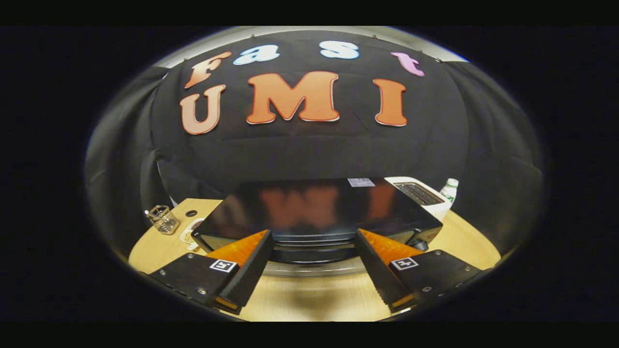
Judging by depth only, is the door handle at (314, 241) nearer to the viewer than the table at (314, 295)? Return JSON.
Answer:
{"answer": true}
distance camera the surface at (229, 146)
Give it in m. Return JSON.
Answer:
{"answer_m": 0.693}
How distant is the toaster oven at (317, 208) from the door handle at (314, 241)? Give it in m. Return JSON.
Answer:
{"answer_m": 0.077}
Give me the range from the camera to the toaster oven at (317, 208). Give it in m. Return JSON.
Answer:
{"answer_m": 0.234}
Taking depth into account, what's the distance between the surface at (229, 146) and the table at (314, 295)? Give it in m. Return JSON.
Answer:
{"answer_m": 0.772}
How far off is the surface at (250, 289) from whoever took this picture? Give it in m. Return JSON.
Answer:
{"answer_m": 0.076}
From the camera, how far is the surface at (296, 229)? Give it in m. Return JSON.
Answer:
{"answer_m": 0.185}
